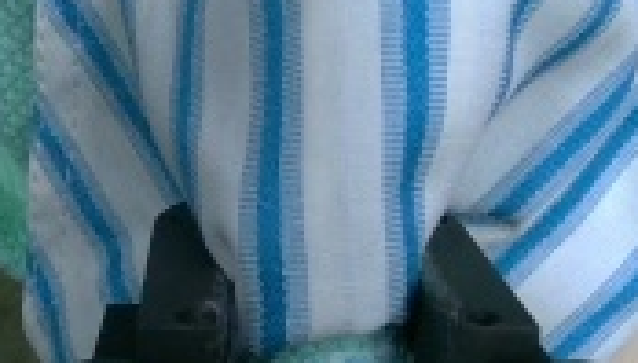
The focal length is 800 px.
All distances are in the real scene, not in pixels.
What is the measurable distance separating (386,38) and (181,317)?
3.3 cm

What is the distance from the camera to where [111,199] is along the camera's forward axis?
0.10 meters

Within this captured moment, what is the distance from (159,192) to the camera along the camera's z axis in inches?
4.09

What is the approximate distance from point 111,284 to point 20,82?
0.103 ft

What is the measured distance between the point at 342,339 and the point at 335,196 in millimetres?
16

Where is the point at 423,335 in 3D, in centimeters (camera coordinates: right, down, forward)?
(1.1, 1.6, 8.4)

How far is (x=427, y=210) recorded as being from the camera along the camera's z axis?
84 mm

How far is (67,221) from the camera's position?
10.8 centimetres

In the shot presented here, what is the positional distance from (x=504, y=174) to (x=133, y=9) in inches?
1.89

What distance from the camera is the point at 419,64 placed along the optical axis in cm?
7.7

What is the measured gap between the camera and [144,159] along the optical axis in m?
0.10

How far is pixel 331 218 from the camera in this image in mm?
80

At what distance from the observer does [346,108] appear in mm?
77

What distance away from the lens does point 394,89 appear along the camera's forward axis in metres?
0.08

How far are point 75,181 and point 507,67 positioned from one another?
0.186 ft

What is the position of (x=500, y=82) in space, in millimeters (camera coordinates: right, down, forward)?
(18, -10, 83)

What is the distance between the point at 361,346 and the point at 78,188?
0.149 ft

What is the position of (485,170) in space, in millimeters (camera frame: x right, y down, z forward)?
(19, -1, 98)
